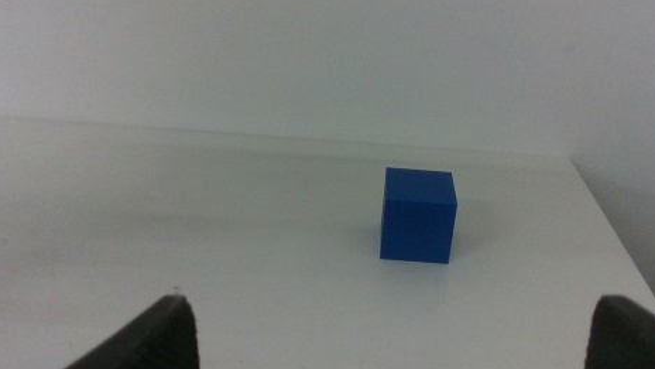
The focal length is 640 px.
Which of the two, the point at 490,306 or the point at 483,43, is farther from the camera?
the point at 483,43

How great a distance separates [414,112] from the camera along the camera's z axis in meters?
0.638

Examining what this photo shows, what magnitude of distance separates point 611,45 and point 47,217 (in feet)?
1.678

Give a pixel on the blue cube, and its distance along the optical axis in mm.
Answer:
(418, 215), 440 mm

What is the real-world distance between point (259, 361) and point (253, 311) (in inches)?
1.71

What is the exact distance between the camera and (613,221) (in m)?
0.673

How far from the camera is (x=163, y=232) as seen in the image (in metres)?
0.483

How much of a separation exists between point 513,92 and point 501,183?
0.095 metres

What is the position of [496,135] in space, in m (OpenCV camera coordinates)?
(0.172, -0.050, 0.642)

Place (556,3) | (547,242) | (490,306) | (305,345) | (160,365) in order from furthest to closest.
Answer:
(556,3) → (547,242) → (490,306) → (305,345) → (160,365)

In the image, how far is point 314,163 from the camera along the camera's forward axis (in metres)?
0.603

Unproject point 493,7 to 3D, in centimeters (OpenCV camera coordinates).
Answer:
(15.4, -16.4, 58.4)

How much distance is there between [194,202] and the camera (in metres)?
0.525

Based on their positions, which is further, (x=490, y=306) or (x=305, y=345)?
(x=490, y=306)

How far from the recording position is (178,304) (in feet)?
0.366

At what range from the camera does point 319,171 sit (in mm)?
589

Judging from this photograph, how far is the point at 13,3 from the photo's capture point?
0.616 metres

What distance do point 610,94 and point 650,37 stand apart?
62 mm
